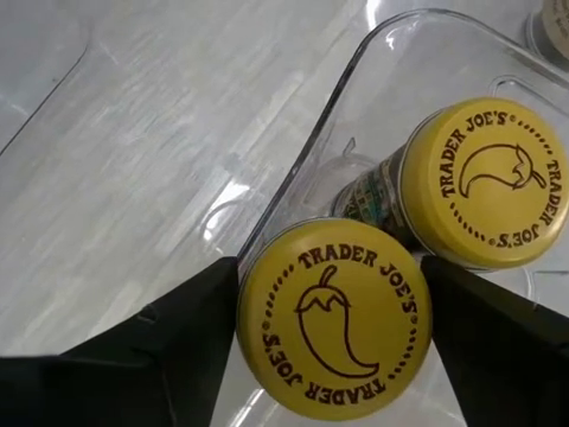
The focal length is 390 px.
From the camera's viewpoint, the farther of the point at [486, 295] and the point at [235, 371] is the point at [235, 371].
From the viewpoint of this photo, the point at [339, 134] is 0.23 m away.
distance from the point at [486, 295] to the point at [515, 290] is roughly 0.17 m
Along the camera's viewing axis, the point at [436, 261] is 0.10 m out.
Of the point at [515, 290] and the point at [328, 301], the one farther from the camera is the point at [515, 290].
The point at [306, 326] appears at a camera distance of 0.09 m.
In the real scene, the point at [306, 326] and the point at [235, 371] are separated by 0.13 m, point to point.
